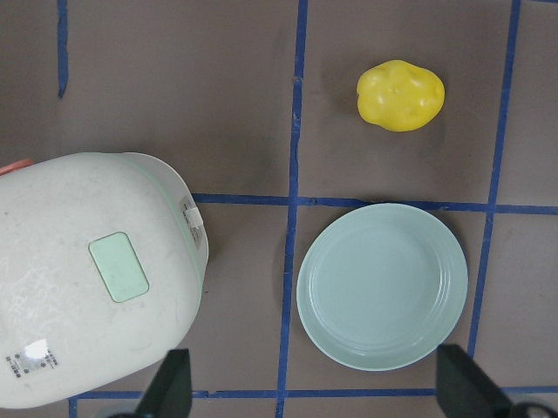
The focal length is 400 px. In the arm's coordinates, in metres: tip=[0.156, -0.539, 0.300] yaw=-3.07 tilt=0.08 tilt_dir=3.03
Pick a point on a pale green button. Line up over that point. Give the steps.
Pale green button: pixel (113, 252)
Going straight down, the gripper lands at: (270, 231)
Gap right in the picture ≈ -0.112 m
Gap up in the picture ≈ 0.020 m (measured in the arm's xy plane; from this camera angle, the point appears below the landing spot)
Picture right, in the arm's axes = (cos(yaw), sin(yaw)) = (cos(-3.07), sin(-3.07)) = (-0.997, -0.072)
Picture up, in the arm's axes = (-sin(yaw), cos(yaw)) = (0.072, -0.997)
Move = gap right × picture right + gap up × picture up = -0.112 × (-0.997, -0.072) + 0.020 × (0.072, -0.997) = (0.113, -0.012) m
New position = tip + move = (0.156, -0.539) + (0.113, -0.012) = (0.269, -0.551) m
Distance to move = √(0.113² + (-0.012)²) = 0.114 m
Lined up already (within 0.02 m)? 0.114 ≥ 0.02, so no
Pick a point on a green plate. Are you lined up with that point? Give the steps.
Green plate: pixel (382, 285)
Going straight down, the gripper lands at: (270, 231)
Gap right in the picture ≈ 0.131 m
Gap up in the picture ≈ -0.070 m
Picture right, in the arm's axes = (cos(yaw), sin(yaw)) = (cos(-3.07), sin(-3.07)) = (-0.997, -0.072)
Picture up, in the arm's axes = (-sin(yaw), cos(yaw)) = (0.072, -0.997)
Move = gap right × picture right + gap up × picture up = 0.131 × (-0.997, -0.072) + (-0.070) × (0.072, -0.997) = (-0.136, 0.060) m
New position = tip + move = (0.156, -0.539) + (-0.136, 0.060) = (0.020, -0.479) m
Distance to move = √((-0.136)² + 0.060²) = 0.149 m
Lined up (within 0.02 m)? 0.149 ≥ 0.02, so no
